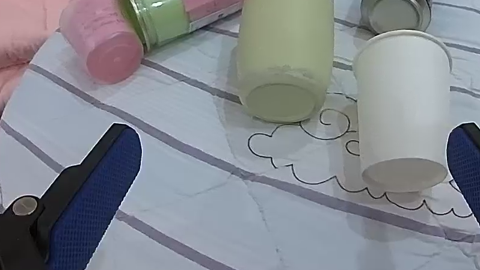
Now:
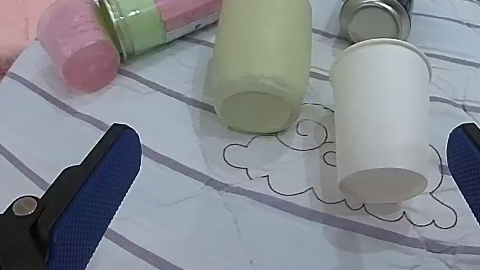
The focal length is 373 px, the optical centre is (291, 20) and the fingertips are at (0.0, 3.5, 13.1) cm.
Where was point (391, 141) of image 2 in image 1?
[412, 131]
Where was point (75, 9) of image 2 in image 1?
[98, 2]
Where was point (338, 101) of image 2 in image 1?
[361, 91]
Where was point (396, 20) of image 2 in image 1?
[417, 10]
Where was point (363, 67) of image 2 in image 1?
[384, 58]
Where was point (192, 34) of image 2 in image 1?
[215, 24]
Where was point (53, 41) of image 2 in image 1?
[76, 33]
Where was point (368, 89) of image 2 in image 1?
[390, 80]
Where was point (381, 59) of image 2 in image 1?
[402, 50]
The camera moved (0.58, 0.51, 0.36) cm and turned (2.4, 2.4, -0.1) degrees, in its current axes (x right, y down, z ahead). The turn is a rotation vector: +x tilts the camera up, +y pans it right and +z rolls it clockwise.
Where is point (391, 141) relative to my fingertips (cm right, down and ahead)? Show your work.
In image 1: (412, 131)
Lens distortion: too large to triangulate
Estimated depth ≈ 18.6 cm
Right of the camera ≈ 5.3 cm
Down from the camera ≈ 6.4 cm
Offset = (right, down, depth) - fingertips = (5.3, 6.4, 18.6) - (0.0, 3.5, 13.1) = (5.3, 2.9, 5.5) cm
Between the fingers? no
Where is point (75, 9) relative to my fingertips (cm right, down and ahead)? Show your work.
In image 1: (98, 2)
Lens distortion: too large to triangulate
Estimated depth ≈ 28.3 cm
Right of the camera ≈ -18.7 cm
Down from the camera ≈ -0.9 cm
Offset = (right, down, depth) - fingertips = (-18.7, -0.9, 28.3) - (0.0, 3.5, 13.1) = (-18.7, -4.4, 15.2) cm
Between the fingers? no
